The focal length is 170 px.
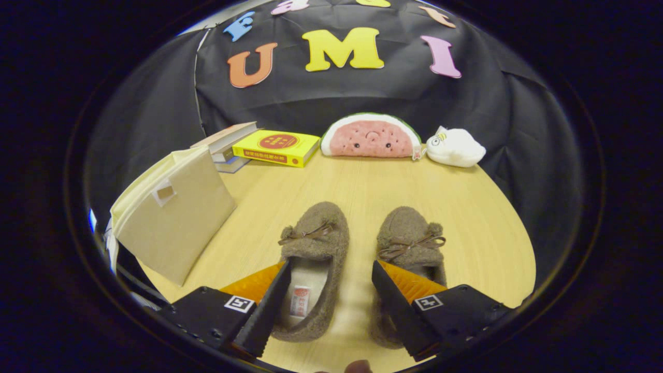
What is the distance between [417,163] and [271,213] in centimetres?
41.9

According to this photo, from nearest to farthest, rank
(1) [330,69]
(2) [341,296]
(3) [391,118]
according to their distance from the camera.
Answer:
(2) [341,296], (3) [391,118], (1) [330,69]

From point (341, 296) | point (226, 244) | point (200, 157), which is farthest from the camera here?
point (226, 244)

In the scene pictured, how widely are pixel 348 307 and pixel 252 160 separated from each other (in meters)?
0.568

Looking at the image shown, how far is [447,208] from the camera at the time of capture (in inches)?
11.24

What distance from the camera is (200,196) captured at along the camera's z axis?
21.1 centimetres

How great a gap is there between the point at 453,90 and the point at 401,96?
0.286 meters

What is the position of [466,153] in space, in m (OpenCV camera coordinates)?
(0.365, -0.114, 0.351)

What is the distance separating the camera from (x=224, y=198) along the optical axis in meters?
0.279

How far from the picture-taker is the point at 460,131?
36.0 centimetres

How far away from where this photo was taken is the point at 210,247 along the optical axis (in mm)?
223

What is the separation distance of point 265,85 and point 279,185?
67.7 centimetres

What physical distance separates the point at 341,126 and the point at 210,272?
1.673 feet

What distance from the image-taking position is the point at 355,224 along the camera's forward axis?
0.279m

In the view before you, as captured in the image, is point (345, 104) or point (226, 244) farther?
point (345, 104)

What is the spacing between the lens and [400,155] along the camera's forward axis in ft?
1.528

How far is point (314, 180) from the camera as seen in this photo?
404 mm

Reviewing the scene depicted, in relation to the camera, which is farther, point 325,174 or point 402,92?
point 402,92

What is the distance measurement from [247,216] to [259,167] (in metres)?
0.245

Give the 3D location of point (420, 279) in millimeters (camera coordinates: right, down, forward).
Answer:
(66, 81, 100)

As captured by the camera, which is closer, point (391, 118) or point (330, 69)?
point (391, 118)

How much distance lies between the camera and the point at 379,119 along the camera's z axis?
0.415 m

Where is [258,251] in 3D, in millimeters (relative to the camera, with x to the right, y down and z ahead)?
(-126, 115, 230)
